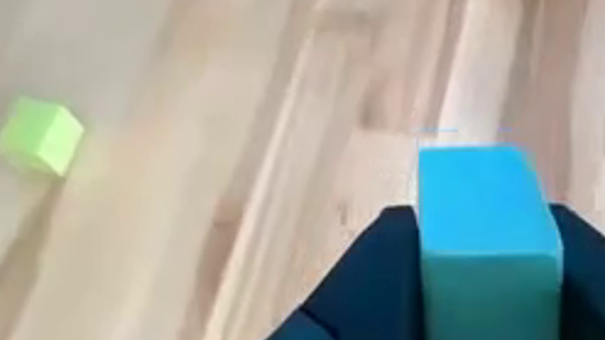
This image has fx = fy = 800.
Prompt: Sorting items by how far they are from the camera, farthest first, does the teal block at pixel (483, 297) come after the yellow-green block at pixel (40, 135)?
Response: yes

Prompt: To swap the yellow-green block at pixel (40, 135) and the teal block at pixel (483, 297), which way should someone at the camera slide the teal block at pixel (483, 297), left or right?
Response: left

Prompt: Judging sizes from this photo as if everything were the same distance away, would you underestimate or overestimate the size of the yellow-green block at pixel (40, 135) relative to the teal block at pixel (483, 297)?
Response: underestimate

